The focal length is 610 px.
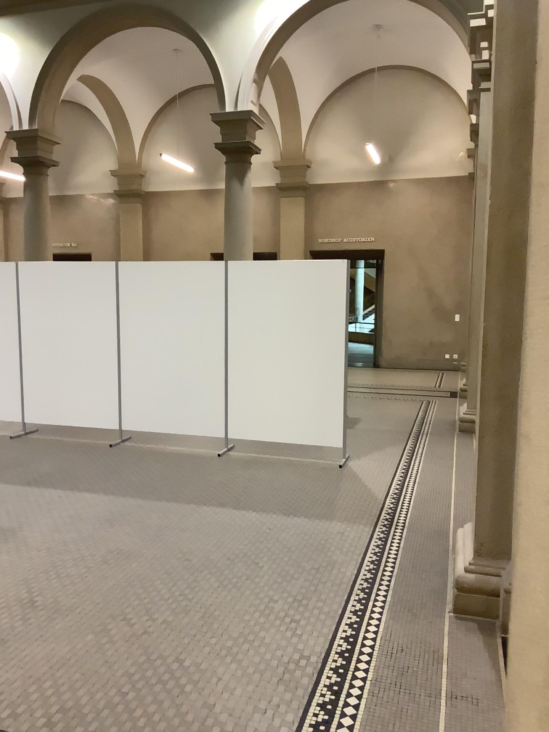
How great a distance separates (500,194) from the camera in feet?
10.1

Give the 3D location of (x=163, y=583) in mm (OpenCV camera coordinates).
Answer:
(-599, 1223, 3311)

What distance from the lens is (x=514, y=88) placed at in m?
2.99

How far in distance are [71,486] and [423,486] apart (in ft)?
9.11

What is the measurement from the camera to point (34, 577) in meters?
3.36

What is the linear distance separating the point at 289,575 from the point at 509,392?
61.6 inches

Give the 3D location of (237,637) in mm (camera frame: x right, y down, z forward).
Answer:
(-166, 1288, 2811)

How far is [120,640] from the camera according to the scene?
9.09ft

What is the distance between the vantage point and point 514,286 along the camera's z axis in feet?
10.2

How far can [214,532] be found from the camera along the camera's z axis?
403cm

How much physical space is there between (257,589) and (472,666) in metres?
1.14

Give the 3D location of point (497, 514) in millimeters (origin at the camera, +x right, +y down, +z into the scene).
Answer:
(1109, 776, 3020)

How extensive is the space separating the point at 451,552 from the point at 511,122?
7.61ft

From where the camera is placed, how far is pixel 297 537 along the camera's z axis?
3951mm

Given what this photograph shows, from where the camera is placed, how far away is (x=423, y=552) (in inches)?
149

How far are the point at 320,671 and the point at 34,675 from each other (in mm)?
1189

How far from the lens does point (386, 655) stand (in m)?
2.68
